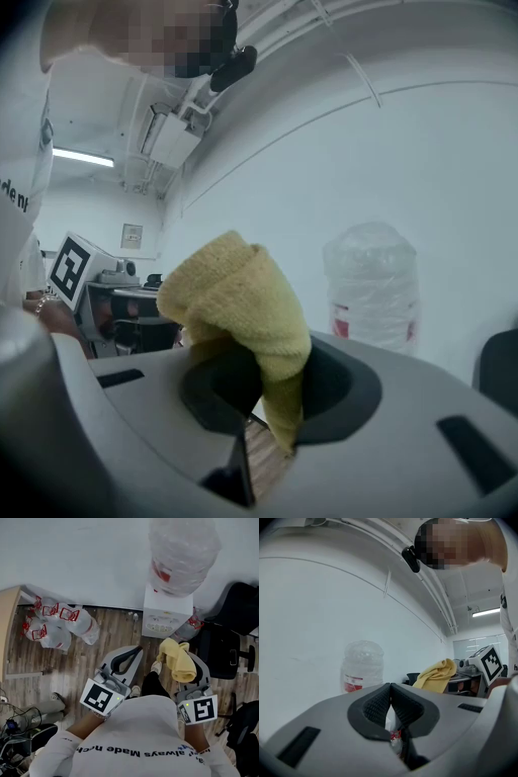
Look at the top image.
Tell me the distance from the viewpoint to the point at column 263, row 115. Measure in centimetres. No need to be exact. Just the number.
100

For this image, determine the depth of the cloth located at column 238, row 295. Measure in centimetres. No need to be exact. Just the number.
7

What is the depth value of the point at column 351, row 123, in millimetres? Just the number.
520

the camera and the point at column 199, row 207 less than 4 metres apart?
Yes

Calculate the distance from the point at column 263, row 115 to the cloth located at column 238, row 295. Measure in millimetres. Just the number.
1515

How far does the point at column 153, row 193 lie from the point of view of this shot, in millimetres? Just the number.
3400

